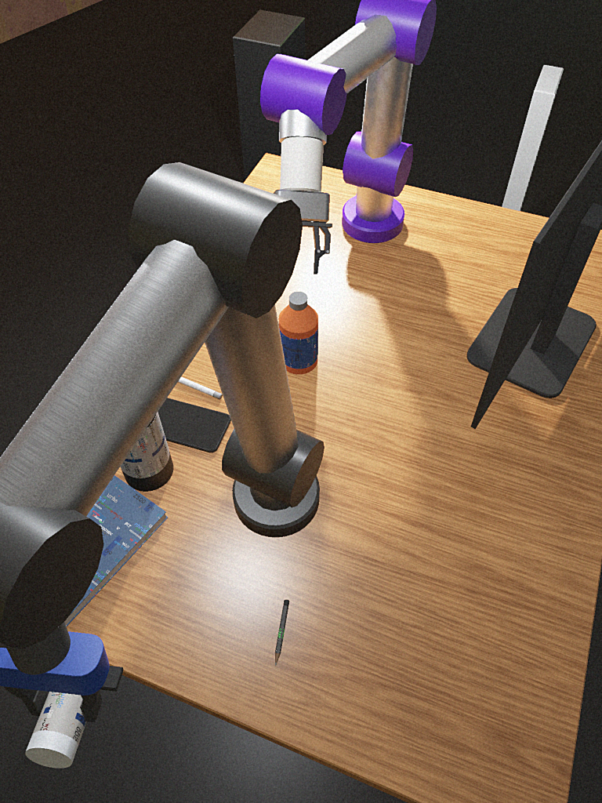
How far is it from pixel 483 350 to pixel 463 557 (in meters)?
0.389

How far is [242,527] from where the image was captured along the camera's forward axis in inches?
38.85

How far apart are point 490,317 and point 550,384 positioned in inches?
6.85

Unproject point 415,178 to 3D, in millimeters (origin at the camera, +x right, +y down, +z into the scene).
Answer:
(510, -997, 3016)

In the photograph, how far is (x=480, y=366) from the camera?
3.795 ft

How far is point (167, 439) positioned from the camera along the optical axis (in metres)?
1.073

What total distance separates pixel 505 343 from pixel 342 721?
51.1 cm

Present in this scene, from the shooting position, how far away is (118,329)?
49.5 centimetres

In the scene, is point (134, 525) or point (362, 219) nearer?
point (134, 525)

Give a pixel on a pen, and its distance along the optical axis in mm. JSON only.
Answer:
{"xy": [200, 388], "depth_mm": 1131}

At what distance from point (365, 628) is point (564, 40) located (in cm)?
395.4

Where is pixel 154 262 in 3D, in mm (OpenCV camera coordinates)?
(-112, -106, 515)

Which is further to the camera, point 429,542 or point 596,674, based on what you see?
point 596,674

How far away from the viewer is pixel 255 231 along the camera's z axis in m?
0.496

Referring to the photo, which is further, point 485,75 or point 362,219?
point 485,75

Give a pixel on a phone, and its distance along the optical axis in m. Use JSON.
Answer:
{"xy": [193, 425], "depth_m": 1.087}

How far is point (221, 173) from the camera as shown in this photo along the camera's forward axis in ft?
9.998

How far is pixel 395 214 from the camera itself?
1363 mm

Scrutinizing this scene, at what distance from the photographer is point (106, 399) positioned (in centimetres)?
48.1
